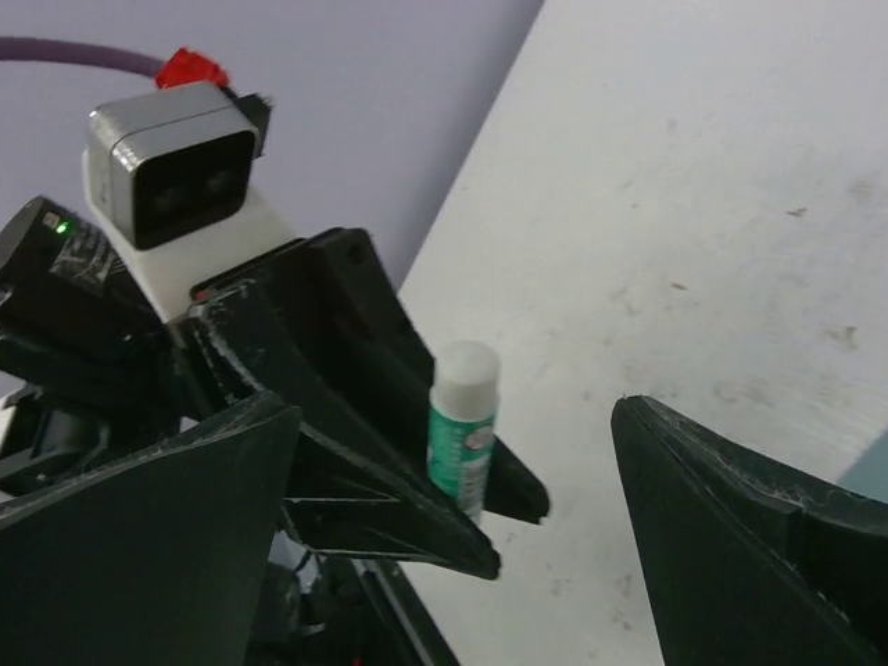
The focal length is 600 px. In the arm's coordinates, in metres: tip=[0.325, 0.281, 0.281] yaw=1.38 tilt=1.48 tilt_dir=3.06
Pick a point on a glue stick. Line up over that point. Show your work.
Glue stick: pixel (462, 398)
Where the gripper would land: (861, 556)
Offset right in the picture ~ -0.005 m
Offset up in the picture ~ 0.007 m
Picture right, in the arm's axes = (cos(yaw), sin(yaw)) = (cos(1.38), sin(1.38)) = (0.190, 0.982)
Picture up, in the arm's axes = (-sin(yaw), cos(yaw)) = (-0.982, 0.190)
Move = offset right * picture right + offset up * picture up = -0.005 * (0.190, 0.982) + 0.007 * (-0.982, 0.190) = (-0.008, -0.004) m
Goal = tip + move = (0.325, 0.281) + (-0.008, -0.004) = (0.317, 0.277) m
Distance to move = sqrt((-0.008)**2 + (-0.004)**2) = 0.009 m
Lined up already (within 0.02 m)? 0.009 < 0.02, so yes
